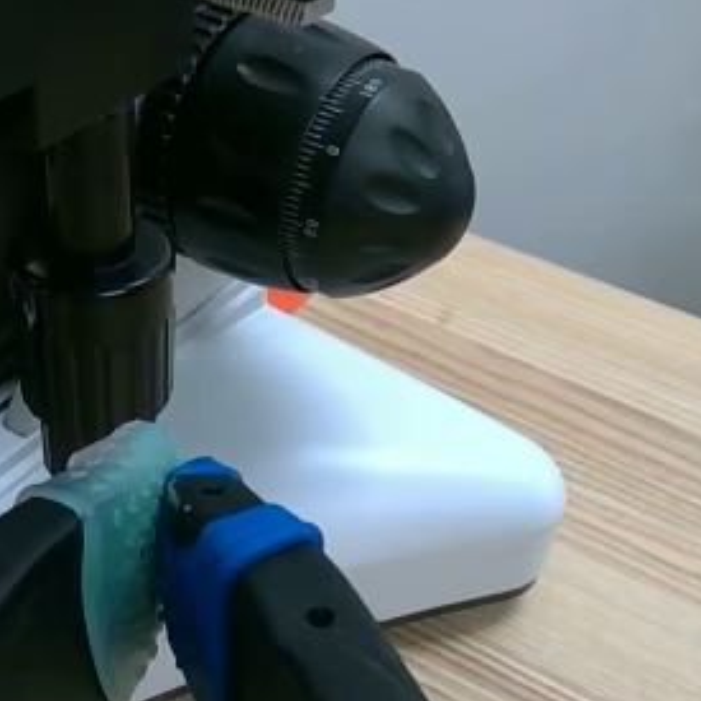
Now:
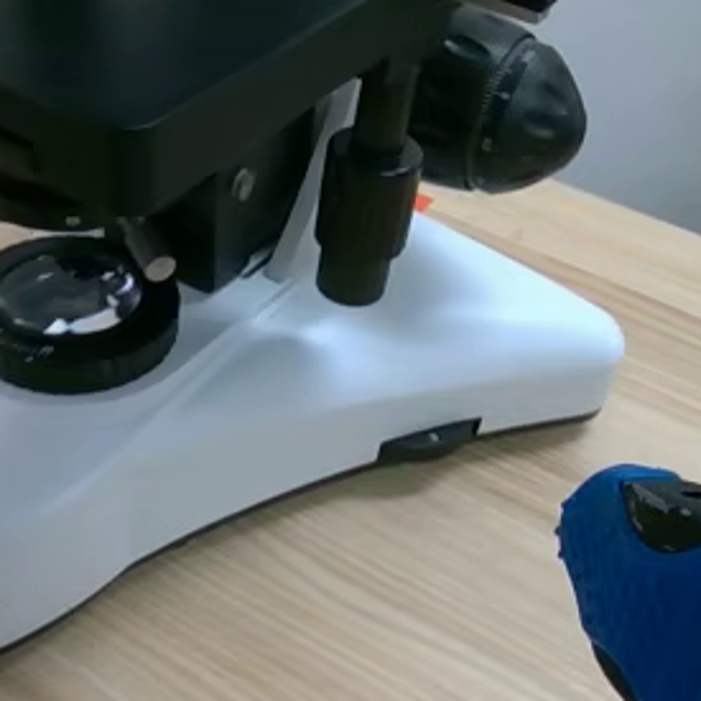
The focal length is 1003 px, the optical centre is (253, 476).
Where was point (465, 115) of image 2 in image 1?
[273, 184]
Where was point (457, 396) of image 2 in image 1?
hidden
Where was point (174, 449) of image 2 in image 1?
out of view
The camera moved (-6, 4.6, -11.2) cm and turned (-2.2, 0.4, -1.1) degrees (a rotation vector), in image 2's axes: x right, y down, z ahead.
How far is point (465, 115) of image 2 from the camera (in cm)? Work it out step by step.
In image 1: (273, 184)
Lens distortion: small
With the camera's turn undone = (273, 184) rotated by (2.2, -0.4, 1.1) degrees = (272, 142)
Parallax in x = 272 - 465 = -193 px
Pixels from centre = 272 - 253 = 19 px
Depth = (focal length * move right - pixels from centre * move ahead) / parallax = (1003 * (-6) - 19 * (-11.2)) / (-193) = (-6018 - (-212.8)) / (-193) = -5805.2 / (-193) = 30.1 cm
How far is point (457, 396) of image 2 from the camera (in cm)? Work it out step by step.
In image 1: hidden, so can't triangulate
Depth: about 35.6 cm
